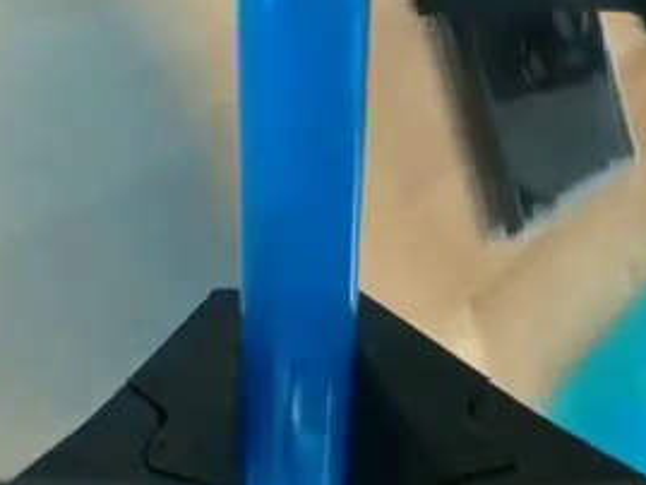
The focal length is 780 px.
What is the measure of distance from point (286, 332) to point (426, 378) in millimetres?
14

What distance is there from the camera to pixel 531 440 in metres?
0.068

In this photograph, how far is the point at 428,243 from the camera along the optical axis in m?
0.298

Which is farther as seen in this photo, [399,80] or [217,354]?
[399,80]

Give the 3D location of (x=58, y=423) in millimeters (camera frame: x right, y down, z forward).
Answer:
(-62, 42, 176)

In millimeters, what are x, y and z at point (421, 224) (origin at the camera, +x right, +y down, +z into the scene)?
(34, -7, 297)

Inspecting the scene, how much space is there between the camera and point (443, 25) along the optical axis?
12.47 inches

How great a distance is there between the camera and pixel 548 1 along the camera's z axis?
24.3 cm

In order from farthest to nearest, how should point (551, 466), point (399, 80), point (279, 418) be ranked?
point (399, 80) > point (279, 418) > point (551, 466)

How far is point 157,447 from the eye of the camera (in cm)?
6.3

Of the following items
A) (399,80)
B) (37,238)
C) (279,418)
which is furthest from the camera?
(399,80)

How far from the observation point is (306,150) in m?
0.078

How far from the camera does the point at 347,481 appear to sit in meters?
0.083

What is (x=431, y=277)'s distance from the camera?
0.975 feet

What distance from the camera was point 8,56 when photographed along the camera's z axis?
173 mm

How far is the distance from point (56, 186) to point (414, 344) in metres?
0.121

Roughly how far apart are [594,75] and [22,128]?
320 millimetres

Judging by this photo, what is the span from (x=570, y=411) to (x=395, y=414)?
0.986 feet

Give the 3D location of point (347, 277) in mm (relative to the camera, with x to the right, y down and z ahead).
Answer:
(2, 3, 82)

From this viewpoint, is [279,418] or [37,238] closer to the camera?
[279,418]

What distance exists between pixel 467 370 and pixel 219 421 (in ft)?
0.085

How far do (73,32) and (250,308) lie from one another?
0.438 ft
